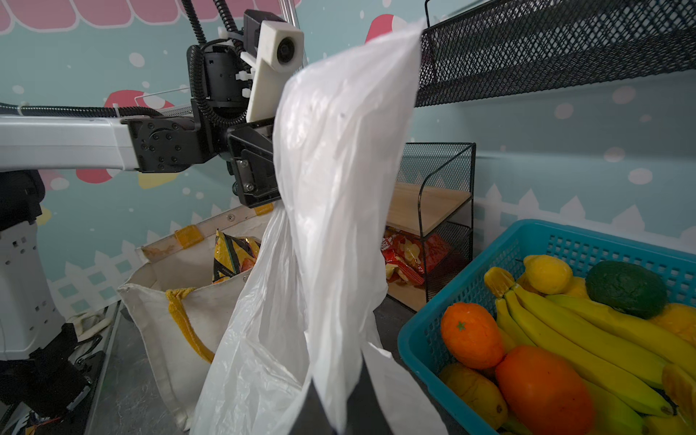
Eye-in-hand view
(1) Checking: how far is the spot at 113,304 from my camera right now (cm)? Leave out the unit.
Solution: 68.8
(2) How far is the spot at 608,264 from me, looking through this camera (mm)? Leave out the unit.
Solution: 321
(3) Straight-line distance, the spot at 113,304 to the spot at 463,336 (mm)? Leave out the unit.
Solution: 894
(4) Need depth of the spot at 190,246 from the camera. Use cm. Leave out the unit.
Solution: 45.6
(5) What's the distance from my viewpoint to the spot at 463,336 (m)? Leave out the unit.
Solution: 0.280
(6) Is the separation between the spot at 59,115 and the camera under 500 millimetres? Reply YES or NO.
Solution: YES
